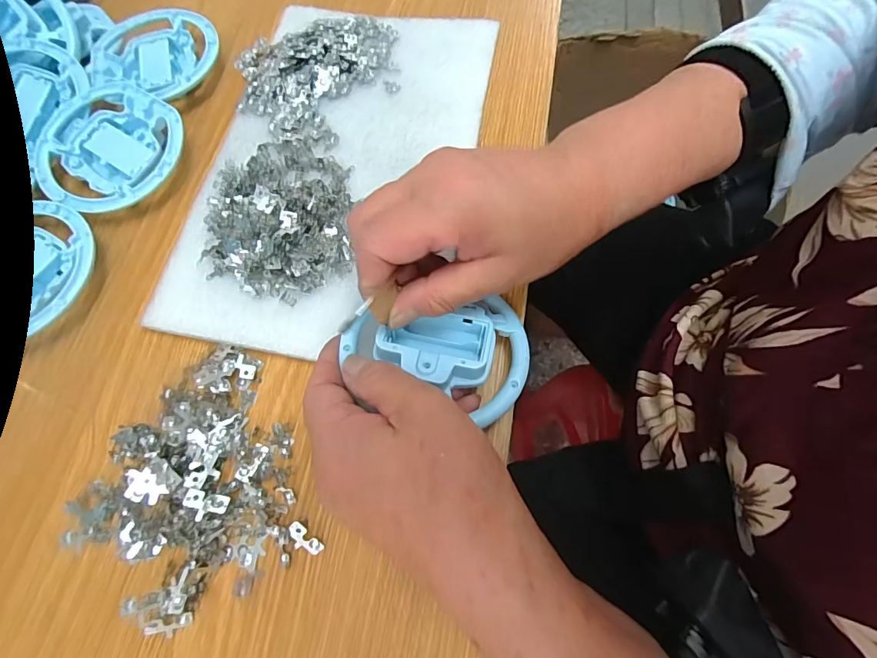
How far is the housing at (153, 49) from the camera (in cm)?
36.2
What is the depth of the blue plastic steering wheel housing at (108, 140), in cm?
32.2
